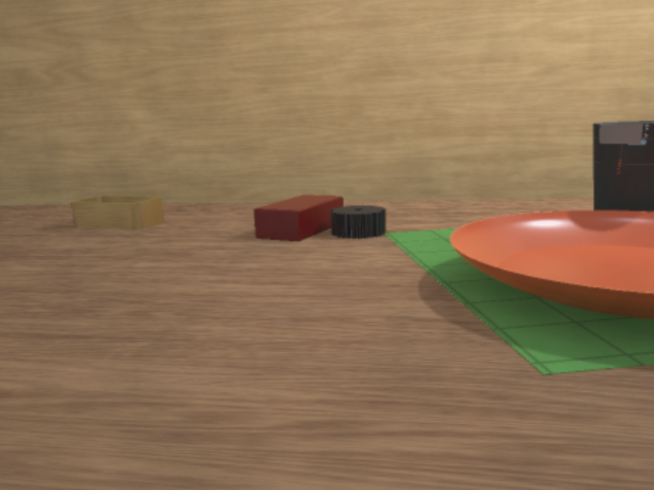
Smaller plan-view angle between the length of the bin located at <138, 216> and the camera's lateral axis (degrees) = 19
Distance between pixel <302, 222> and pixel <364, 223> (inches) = 2.2
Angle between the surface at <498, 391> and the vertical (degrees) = 90
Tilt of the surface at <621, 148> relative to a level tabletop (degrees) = 84
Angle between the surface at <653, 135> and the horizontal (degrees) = 85
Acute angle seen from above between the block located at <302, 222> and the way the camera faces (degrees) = 28
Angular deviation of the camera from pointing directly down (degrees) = 77
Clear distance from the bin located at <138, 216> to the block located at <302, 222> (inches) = 5.9
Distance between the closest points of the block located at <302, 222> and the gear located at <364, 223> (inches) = 0.4
